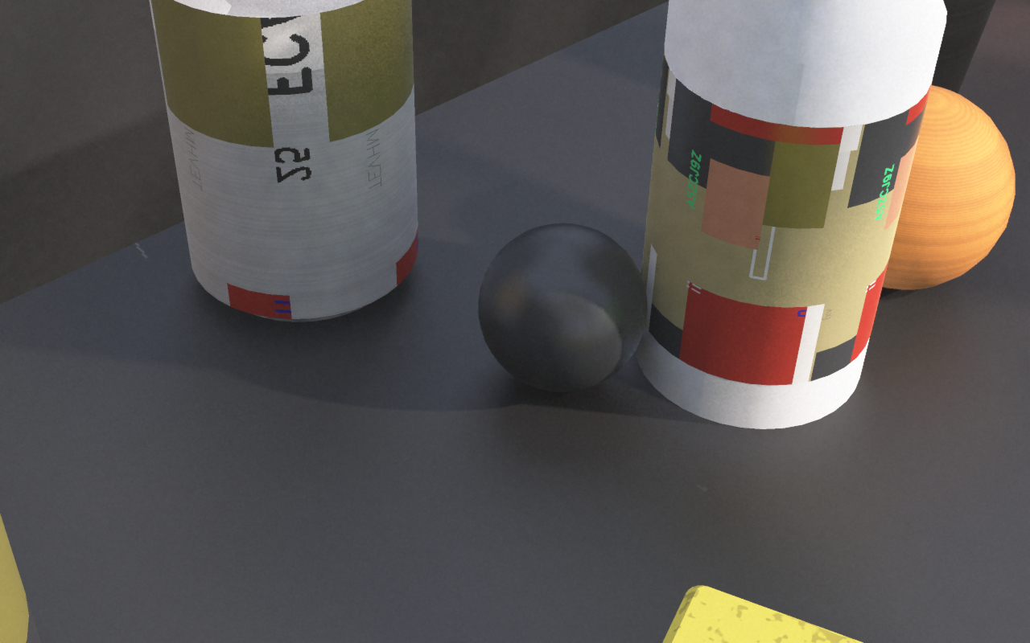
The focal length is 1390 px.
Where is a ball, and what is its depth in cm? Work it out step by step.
Pixel: (562, 307)
Endpoints: (478, 307), (646, 307)
Size in the image = 646 - 478 = 168 px
True size: about 4.1 cm
Depth = focal length * true size / size in the image = 1390 * 4.1 / 168 = 33.9 cm
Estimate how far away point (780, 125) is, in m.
0.295
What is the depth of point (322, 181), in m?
0.344
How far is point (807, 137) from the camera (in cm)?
29.5
